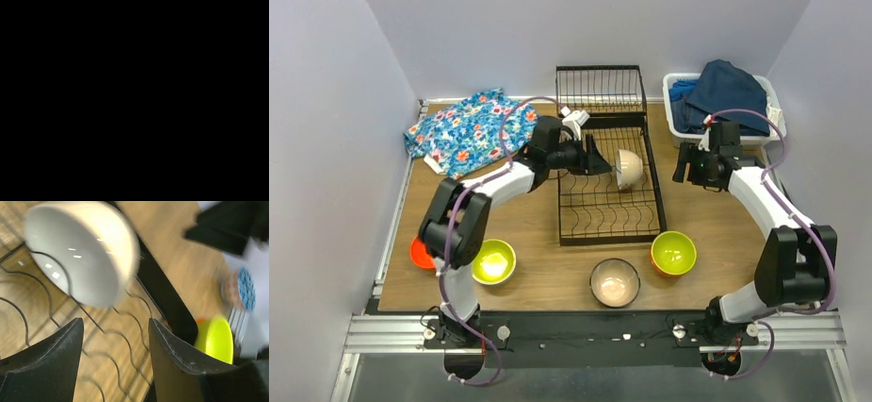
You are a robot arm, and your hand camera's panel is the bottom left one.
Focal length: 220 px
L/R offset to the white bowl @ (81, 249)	0.031 m left
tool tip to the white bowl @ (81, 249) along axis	0.072 m
